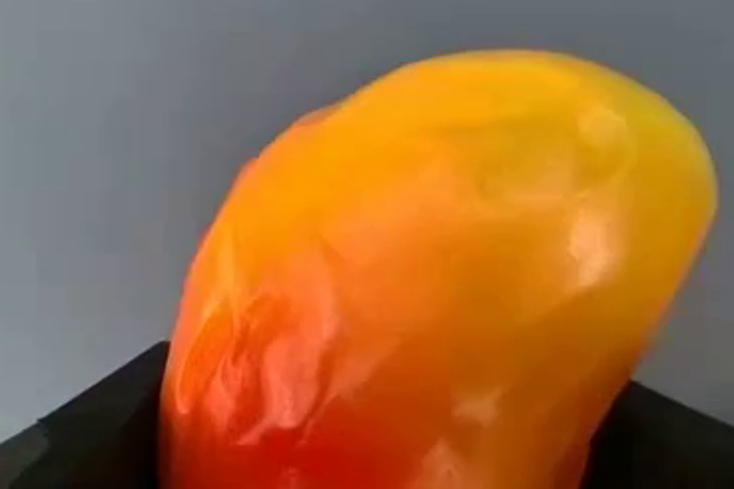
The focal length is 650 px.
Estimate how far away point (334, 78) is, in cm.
10.5
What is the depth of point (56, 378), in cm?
14.5
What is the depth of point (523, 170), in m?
0.069
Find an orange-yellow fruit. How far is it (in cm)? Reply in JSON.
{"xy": [453, 242], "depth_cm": 6.9}
